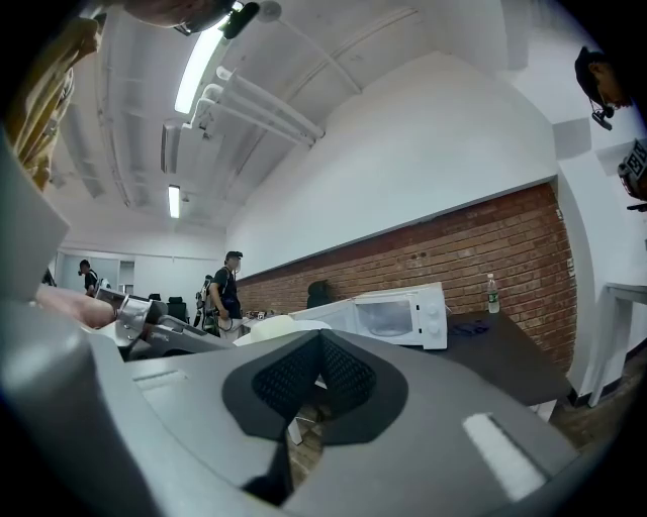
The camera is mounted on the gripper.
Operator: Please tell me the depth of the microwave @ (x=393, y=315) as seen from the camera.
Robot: 78.4 centimetres.
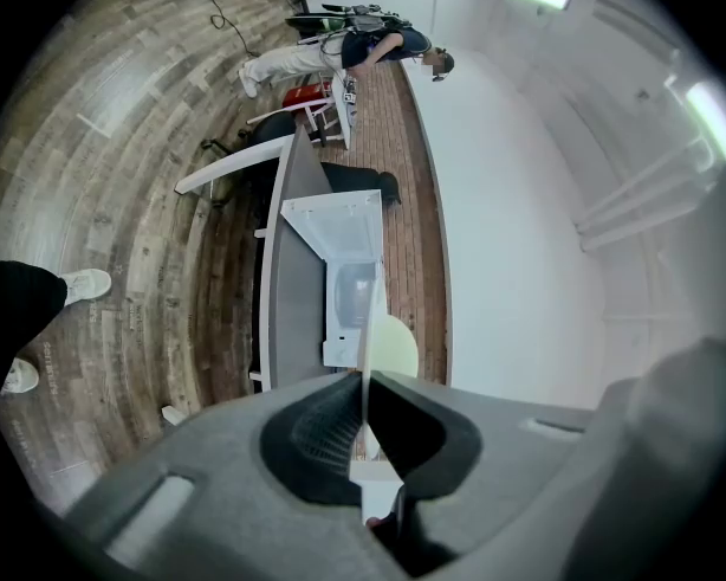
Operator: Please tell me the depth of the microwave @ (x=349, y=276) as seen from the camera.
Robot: 76.6 centimetres.
